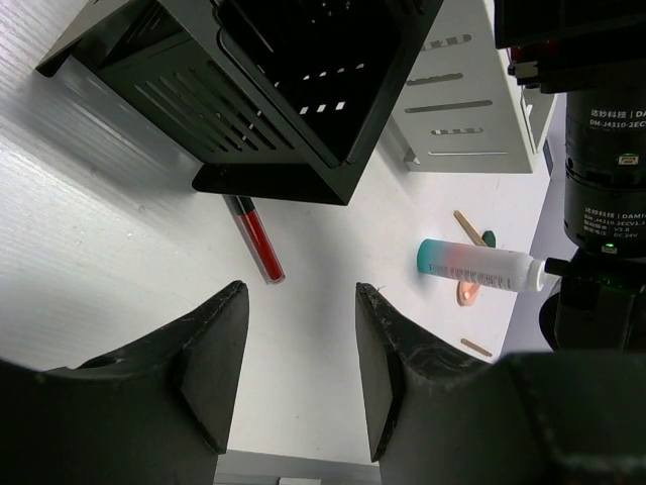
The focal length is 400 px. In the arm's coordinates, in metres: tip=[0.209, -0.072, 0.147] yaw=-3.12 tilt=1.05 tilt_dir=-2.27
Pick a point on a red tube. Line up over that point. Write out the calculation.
Red tube: at (259, 240)
Spot straight below the gripper: (135, 248)
Offset right in the picture ≈ 0.089 m
Offset up in the picture ≈ -0.005 m (as if seen from straight overhead; perspective puts the point's pixel above the landing spot)
Picture right, in the arm's axes = (cos(yaw), sin(yaw)) = (cos(-3.12), sin(-3.12)) = (-1.000, -0.022)
Picture up, in the arm's axes = (-sin(yaw), cos(yaw)) = (0.022, -1.000)
Move = offset right × picture right + offset up × picture up = 0.089 × (-1.000, -0.022) + (-0.005) × (0.022, -1.000) = (-0.089, 0.003) m
New position = tip + move = (0.209, -0.072) + (-0.089, 0.003) = (0.120, -0.069) m
Length of the move = √((-0.089)² + 0.003²) = 0.089 m
Lined up before moving (within 0.02 m)? 0.089 ≥ 0.02, so no
